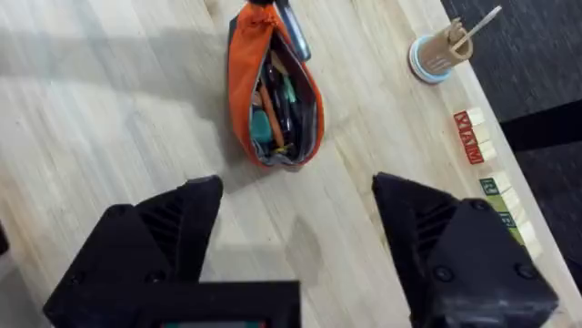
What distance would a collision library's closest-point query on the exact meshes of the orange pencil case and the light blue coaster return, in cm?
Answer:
approx. 22cm
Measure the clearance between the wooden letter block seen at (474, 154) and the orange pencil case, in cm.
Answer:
approx. 30cm
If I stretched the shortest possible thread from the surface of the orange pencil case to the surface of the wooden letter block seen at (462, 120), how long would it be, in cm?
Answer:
approx. 28cm
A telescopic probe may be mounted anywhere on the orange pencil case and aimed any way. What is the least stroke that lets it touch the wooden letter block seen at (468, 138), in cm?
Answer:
approx. 29cm
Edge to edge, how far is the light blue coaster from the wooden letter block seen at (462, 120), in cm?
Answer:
approx. 6cm
